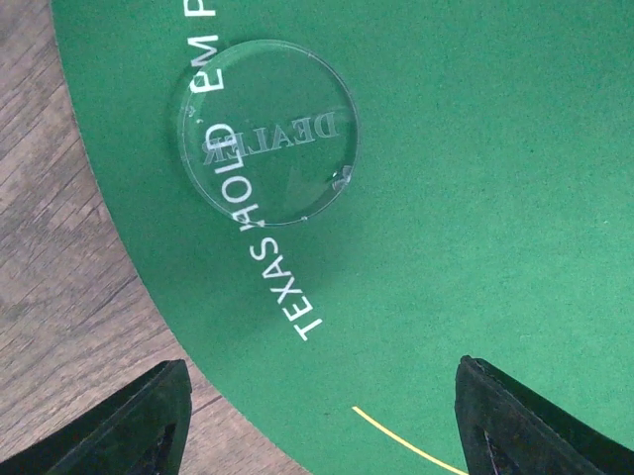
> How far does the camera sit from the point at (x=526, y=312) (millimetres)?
Approx. 152 mm.
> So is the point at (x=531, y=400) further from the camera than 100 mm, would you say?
No.
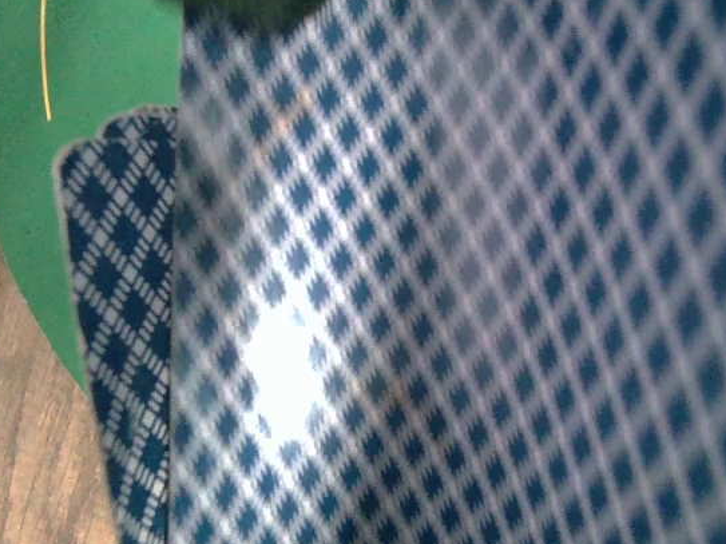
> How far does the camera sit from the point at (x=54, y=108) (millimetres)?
Approx. 222 mm.
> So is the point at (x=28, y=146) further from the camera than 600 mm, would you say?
No.
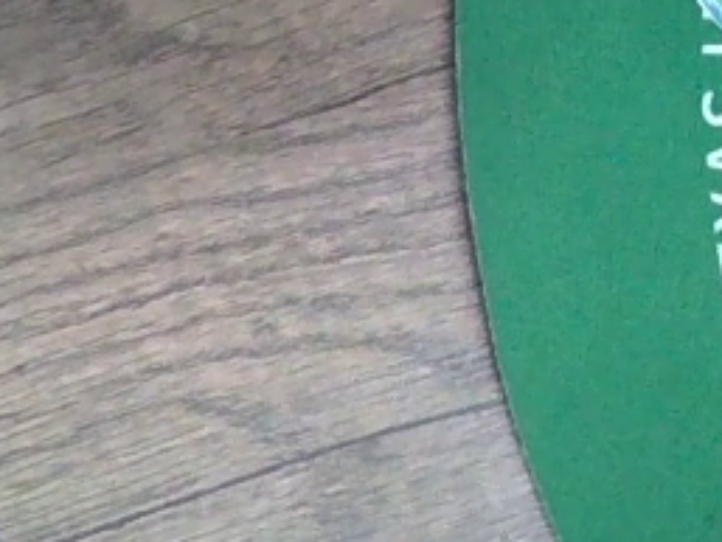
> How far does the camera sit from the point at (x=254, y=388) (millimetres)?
Approx. 197 mm.
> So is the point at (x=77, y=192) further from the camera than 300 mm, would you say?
No.
